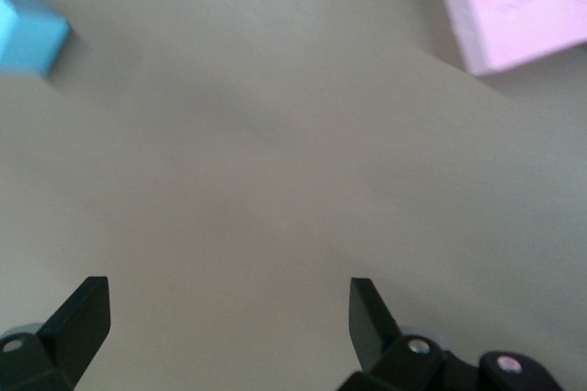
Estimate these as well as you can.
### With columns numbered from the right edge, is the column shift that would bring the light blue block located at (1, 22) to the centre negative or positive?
Negative

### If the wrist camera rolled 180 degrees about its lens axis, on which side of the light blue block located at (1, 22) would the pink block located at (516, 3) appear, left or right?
Left

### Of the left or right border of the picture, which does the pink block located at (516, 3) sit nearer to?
Right

